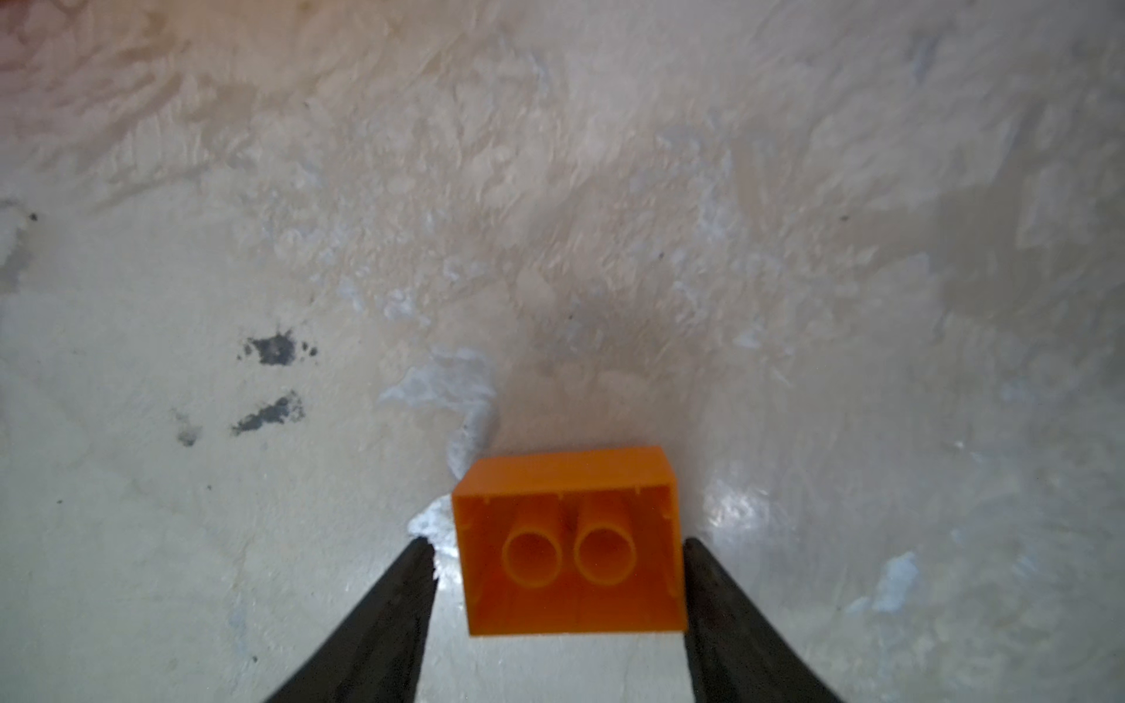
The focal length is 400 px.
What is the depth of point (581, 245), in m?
0.100
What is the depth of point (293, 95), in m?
0.104
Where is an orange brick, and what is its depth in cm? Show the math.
Pixel: (568, 523)
Endpoints: (460, 553), (679, 537)
Span in pixels = sqrt((679 - 460)^2 + (553 - 537)^2) = 220 px
Real span ≈ 4.7 cm
Distance from the camera = focal length * real span / span in pixels = 400 * 4.7 / 220 = 8.5 cm
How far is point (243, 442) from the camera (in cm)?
11.5
